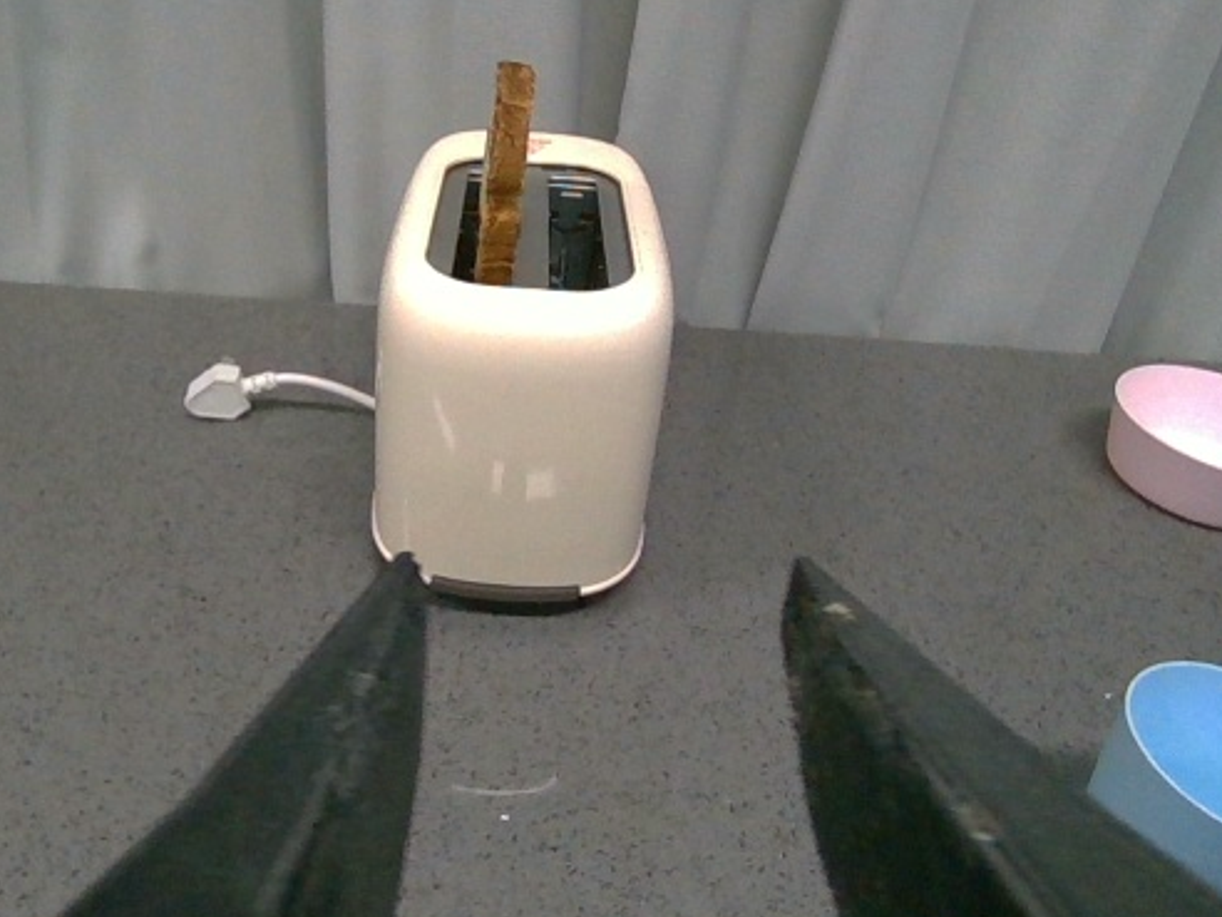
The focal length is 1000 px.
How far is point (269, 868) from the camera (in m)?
0.06
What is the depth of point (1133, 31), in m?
0.60
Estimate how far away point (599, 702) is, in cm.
43.6
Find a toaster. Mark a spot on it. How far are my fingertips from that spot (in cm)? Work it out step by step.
Where the fingertips would meet: at (601, 587), depth: about 10.2 cm
Toaster: at (520, 391), depth: about 40.6 cm
Ahead = object depth - fingertip depth = 40.6 - 10.2 = 30.4 cm
Right of the fingertips: about -0.2 cm
Down from the fingertips: about -2.5 cm
Total distance = sqrt(ahead^2 + right^2 + down^2) = sqrt(30.4^2 + (-0.2)^2 + (-2.5)^2) = 30.5 cm
